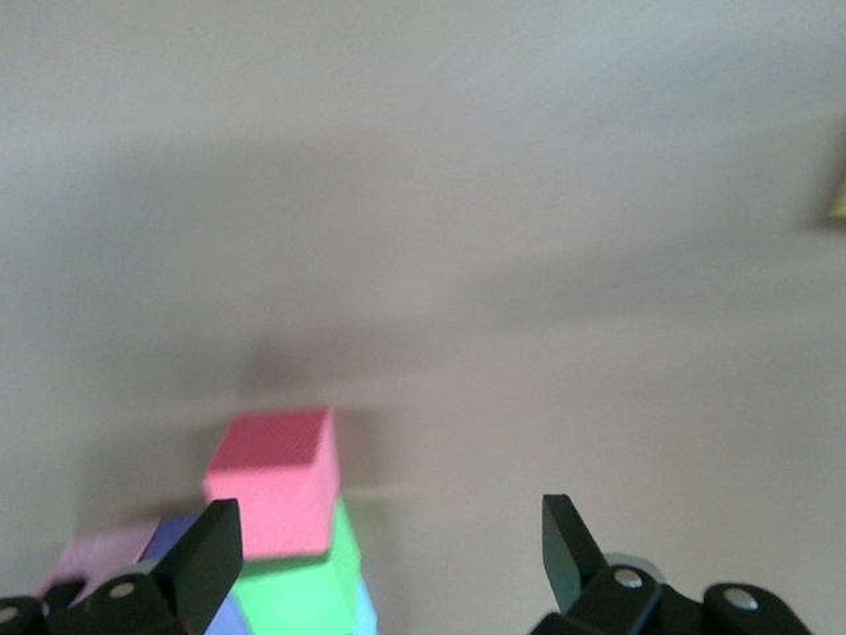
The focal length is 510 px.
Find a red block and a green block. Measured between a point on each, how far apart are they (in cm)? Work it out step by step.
Red block: pixel (274, 462), depth ≈ 27.0 cm
Green block: pixel (292, 595), depth ≈ 29.6 cm
Gap in the image plane ≈ 8.6 cm
Depth gap = 29.6 - 27.0 = 2.6 cm
Distance = √(gap in the image plane² + depth gap²) = √(8.6² + 2.6²) = 9.0 cm
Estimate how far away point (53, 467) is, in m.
0.32
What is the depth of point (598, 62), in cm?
25.5
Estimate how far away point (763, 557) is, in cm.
39.3
